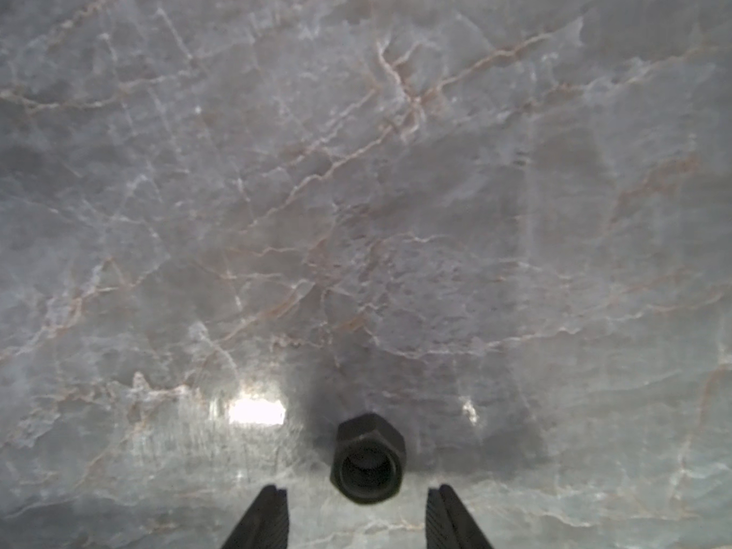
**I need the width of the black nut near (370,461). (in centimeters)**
2.0 centimeters

